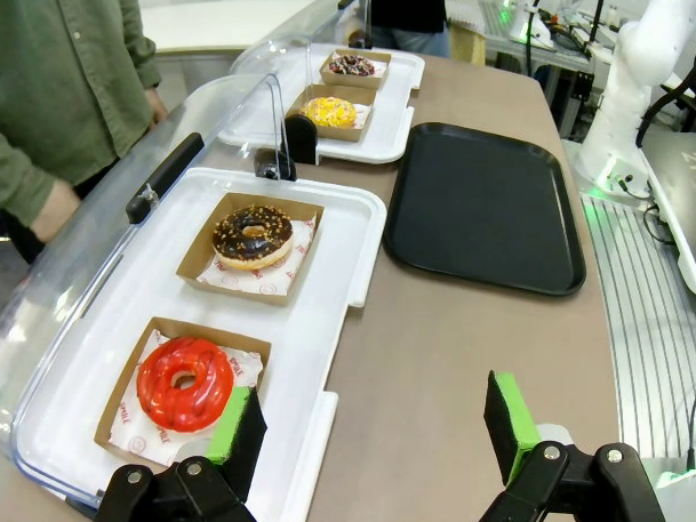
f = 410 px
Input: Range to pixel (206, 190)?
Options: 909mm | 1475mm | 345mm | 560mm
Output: 560mm
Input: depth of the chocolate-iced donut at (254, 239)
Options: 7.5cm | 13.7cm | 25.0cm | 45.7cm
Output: 45.7cm
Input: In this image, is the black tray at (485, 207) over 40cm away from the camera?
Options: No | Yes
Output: Yes
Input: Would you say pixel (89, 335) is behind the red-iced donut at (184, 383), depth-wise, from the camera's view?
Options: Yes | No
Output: Yes
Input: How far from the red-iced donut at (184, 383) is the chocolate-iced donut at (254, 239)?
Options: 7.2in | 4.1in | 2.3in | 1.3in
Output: 7.2in
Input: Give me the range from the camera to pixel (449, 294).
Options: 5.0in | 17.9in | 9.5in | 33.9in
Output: 17.9in
